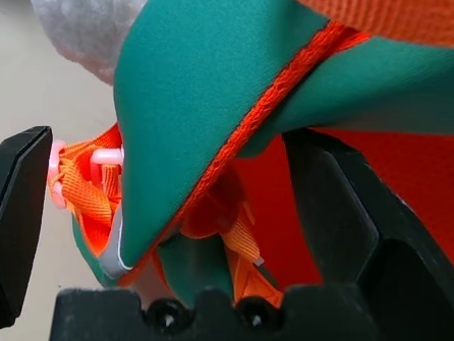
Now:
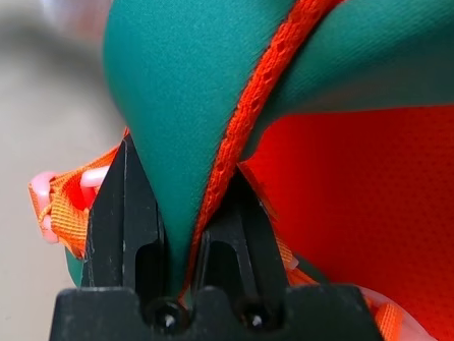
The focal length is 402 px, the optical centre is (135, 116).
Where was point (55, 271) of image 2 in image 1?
[52, 226]
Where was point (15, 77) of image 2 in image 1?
[21, 39]
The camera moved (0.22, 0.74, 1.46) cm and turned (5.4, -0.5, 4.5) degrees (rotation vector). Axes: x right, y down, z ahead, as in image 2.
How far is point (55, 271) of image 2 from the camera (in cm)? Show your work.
In image 1: (52, 226)
Lens distortion: small
Without the rotation = (52, 226) rotated by (-5.4, 0.5, -4.5) degrees = (64, 274)
Parallax in x = 64 - 55 = 9 px, too small to triangulate
Depth ≈ 24.6 cm
